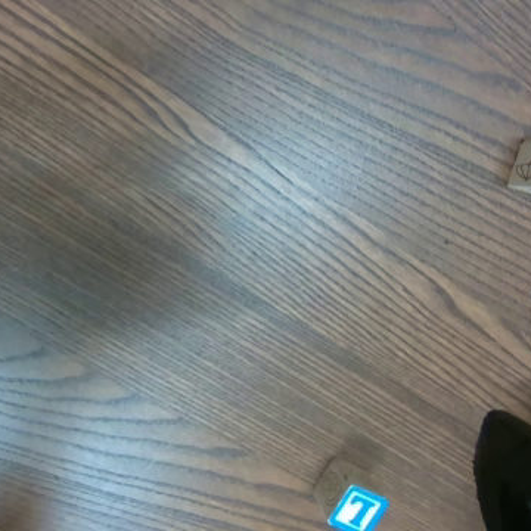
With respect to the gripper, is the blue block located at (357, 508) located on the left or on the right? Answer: right
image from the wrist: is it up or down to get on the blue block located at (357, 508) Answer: down
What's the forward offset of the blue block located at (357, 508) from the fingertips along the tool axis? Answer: about 5 inches
